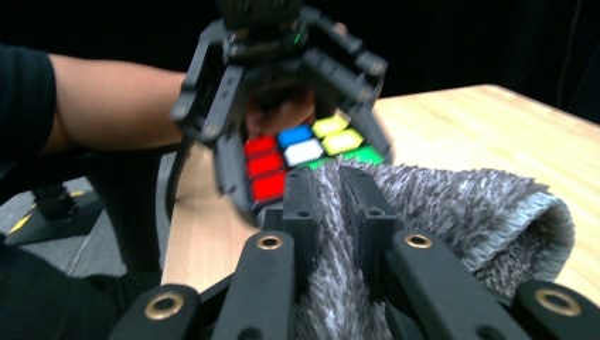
Between the spot at (x=68, y=323) and the spot at (x=467, y=70), how much farther out is the latter (centimeters)? Leave out the unit. 95.6
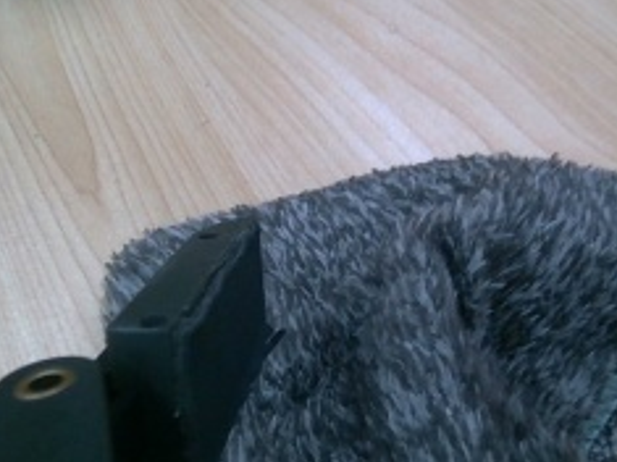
Between the spot at (x=248, y=192) and the spot at (x=27, y=87), how much farther out is the latter (centimeters)? Leave out the unit. 2.7
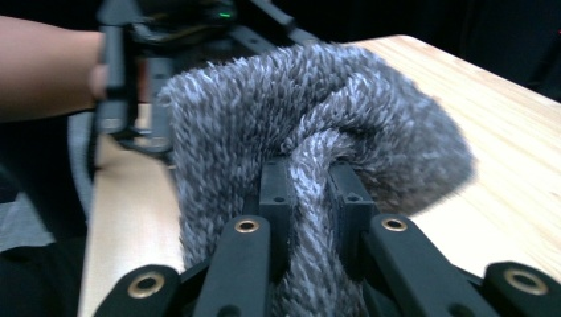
Between the spot at (x=36, y=114) and the spot at (x=524, y=134), how much farther out is the latter (centimeters)? Leave out the unit. 8.0
